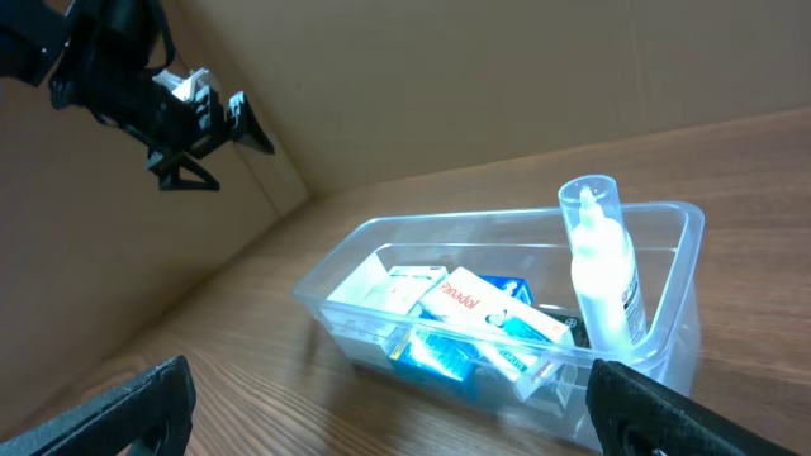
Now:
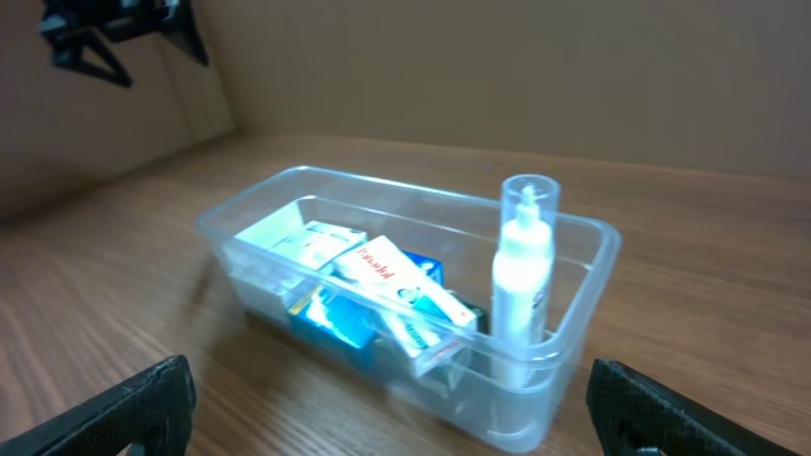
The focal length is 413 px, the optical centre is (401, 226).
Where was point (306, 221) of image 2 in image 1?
[388, 268]
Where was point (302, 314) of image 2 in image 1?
[402, 358]
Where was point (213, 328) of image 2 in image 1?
[328, 385]
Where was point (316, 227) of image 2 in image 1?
[398, 271]
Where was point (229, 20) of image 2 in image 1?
[285, 104]
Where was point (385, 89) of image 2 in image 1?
[434, 123]
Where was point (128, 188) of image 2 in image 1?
[234, 272]
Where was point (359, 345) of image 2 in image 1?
[461, 377]
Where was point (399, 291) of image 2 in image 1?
[487, 318]
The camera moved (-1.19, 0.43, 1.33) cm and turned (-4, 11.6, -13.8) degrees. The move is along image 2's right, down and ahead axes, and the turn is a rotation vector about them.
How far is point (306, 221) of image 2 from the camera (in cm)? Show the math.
Match in image 1: (388, 268)
Lens distortion: small
Corrected for the turn = (388, 268) rotated by (4, -11.6, 13.8) degrees = (297, 225)
Disparity in x = 297 - 306 = -9 px, too small to triangulate
Depth ≈ 45.3 cm
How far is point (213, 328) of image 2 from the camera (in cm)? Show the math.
Match in image 1: (328, 385)
Lens distortion: small
Corrected for the turn = (328, 385) rotated by (4, -11.6, 13.8) degrees = (206, 329)
Disparity in x = 206 - 213 = -7 px, too small to triangulate
Depth ≈ 37.4 cm
